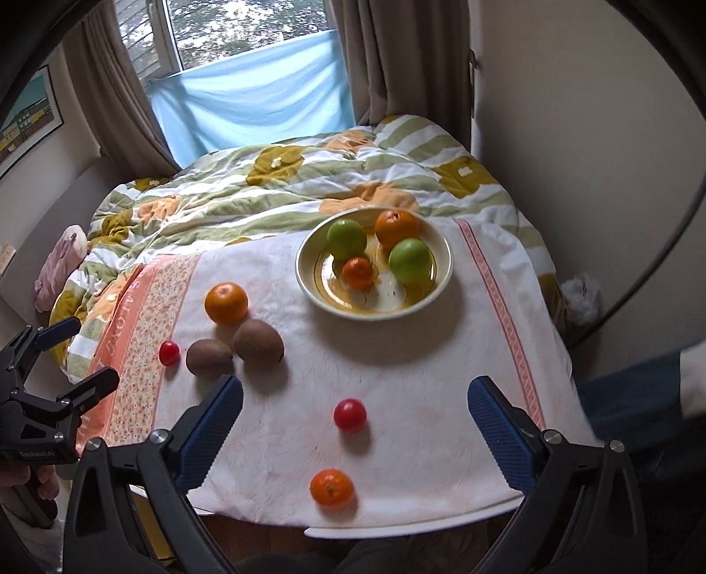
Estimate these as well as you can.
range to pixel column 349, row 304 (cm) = 32.1
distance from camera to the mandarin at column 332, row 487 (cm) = 18.5
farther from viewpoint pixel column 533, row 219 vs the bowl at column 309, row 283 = pixel column 533, row 219
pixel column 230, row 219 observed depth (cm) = 80.9
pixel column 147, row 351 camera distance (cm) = 31.9
